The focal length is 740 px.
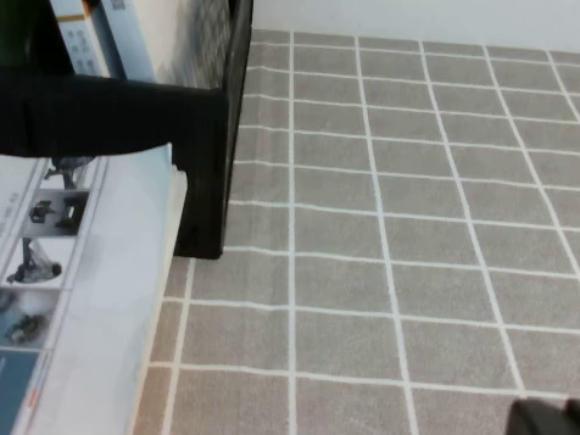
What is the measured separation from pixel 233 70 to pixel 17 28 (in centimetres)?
9.2

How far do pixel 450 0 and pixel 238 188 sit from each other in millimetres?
257

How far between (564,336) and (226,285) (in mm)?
160

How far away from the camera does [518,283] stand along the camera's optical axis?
374 millimetres

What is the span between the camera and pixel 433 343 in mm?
335

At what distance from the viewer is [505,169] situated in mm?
456

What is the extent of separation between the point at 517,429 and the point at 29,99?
25.2 cm

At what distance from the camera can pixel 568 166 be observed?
0.47m

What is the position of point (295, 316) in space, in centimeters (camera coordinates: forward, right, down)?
(33.7, 0.3, 4.5)

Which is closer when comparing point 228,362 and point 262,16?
point 228,362

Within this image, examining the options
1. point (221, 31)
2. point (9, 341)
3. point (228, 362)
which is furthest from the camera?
point (221, 31)

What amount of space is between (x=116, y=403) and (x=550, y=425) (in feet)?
0.48

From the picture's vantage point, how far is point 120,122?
0.31 m

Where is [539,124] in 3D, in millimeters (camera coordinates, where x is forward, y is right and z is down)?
(504, 165, -61)

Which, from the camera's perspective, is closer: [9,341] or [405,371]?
[9,341]

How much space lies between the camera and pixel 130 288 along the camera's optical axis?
254mm

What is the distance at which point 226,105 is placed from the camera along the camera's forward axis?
304 millimetres

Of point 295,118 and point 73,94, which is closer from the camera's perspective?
point 73,94

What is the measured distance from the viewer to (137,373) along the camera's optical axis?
0.23 m

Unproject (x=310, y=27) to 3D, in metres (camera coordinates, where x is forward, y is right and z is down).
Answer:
(0.573, 0.015, -0.144)

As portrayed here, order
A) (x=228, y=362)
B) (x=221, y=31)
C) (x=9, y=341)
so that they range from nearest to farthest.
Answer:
(x=9, y=341) < (x=228, y=362) < (x=221, y=31)

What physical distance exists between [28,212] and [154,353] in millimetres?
79

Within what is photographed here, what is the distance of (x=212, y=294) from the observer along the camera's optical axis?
0.34 m
